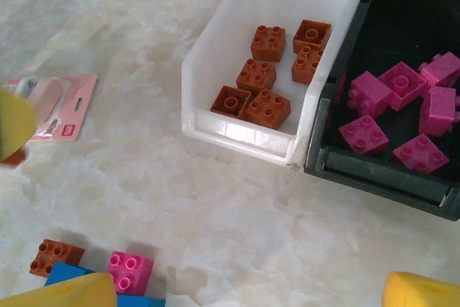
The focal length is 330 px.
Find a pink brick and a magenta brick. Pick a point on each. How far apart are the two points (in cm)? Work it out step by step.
Pink brick: pixel (130, 270), depth ≈ 27.1 cm
Magenta brick: pixel (419, 154), depth ≈ 26.7 cm
Gap across the image ≈ 25.9 cm
Depth gap = 27.1 − 26.7 = 0.4 cm
Distance = √(gap across the image² + depth gap²) = √(25.9² + 0.4²) = 25.9 cm
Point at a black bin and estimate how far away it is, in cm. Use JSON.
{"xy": [409, 21], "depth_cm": 30.0}
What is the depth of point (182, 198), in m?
0.314
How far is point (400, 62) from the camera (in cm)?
30.3
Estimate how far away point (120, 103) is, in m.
0.381
